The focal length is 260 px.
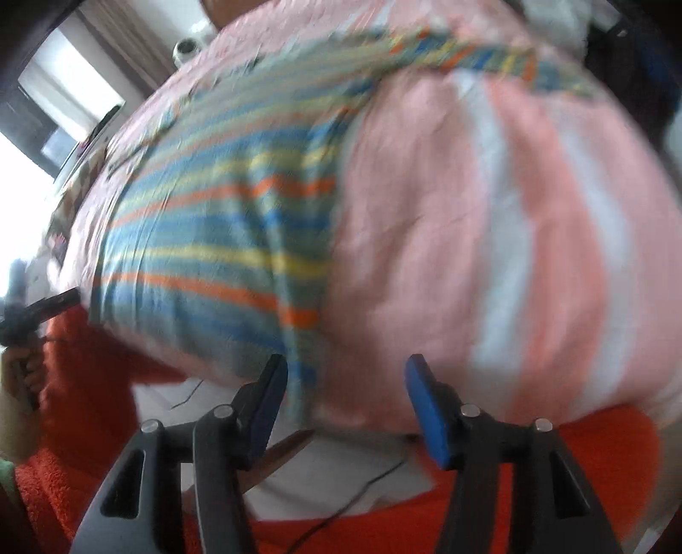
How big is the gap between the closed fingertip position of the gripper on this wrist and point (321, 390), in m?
0.028

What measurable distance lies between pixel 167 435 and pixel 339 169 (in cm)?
17.4

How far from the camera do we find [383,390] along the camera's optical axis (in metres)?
0.130

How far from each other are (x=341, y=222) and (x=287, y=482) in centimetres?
73.8

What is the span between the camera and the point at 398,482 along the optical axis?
0.523 m

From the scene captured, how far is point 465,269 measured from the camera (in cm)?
12.6

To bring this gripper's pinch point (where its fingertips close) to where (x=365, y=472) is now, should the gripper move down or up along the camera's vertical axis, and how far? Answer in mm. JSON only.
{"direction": "down", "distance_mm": 419}

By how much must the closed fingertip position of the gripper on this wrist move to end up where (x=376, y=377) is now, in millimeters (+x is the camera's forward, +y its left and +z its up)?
(1, -15, -8)

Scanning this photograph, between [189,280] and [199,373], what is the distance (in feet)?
0.262

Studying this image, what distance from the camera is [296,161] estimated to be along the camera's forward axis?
17.0 cm

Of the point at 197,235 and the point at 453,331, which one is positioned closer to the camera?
the point at 453,331

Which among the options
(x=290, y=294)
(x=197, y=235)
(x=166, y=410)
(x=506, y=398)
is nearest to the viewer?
(x=506, y=398)

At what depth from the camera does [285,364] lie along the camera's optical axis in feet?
0.385

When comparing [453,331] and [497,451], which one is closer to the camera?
[497,451]

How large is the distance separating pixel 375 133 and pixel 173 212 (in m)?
0.194

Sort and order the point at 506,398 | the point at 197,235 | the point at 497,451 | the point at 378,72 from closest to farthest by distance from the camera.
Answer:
the point at 497,451
the point at 506,398
the point at 197,235
the point at 378,72

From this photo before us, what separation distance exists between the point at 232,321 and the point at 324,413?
0.271ft

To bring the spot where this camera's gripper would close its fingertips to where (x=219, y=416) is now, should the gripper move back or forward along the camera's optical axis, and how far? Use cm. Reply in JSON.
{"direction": "back", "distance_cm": 5.8}

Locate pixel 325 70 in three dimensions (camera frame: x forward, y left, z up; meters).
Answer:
(0.230, 0.022, 0.263)

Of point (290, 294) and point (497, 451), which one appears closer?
point (497, 451)

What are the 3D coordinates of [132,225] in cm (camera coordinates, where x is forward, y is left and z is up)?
(23.7, 26.0, 8.2)

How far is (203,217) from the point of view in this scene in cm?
18.4

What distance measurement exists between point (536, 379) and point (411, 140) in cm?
17.0

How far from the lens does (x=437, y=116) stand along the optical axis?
0.166 metres

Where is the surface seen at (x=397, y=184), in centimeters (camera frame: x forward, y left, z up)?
(15.1, -3.3, 6.7)

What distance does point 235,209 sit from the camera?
0.566 feet

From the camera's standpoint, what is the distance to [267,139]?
0.189m
